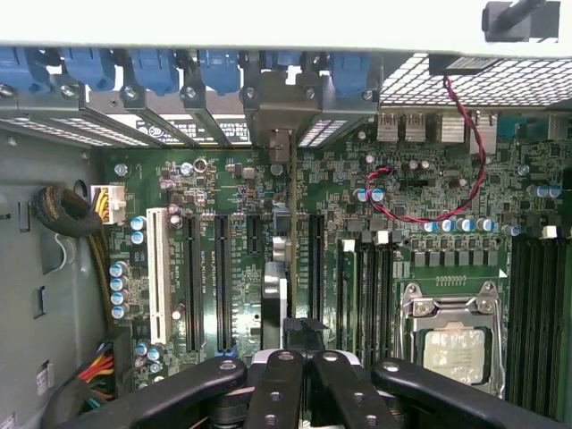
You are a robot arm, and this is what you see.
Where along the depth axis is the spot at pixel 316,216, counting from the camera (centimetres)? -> Roughly 23 centimetres from the viewpoint.
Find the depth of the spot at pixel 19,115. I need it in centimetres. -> Its depth is about 13 centimetres.
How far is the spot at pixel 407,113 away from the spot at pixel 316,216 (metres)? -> It's about 0.08 metres.
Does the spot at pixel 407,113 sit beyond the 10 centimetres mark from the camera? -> yes
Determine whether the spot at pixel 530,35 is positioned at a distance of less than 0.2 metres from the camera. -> yes
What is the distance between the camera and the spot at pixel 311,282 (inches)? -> Depth: 9 inches.
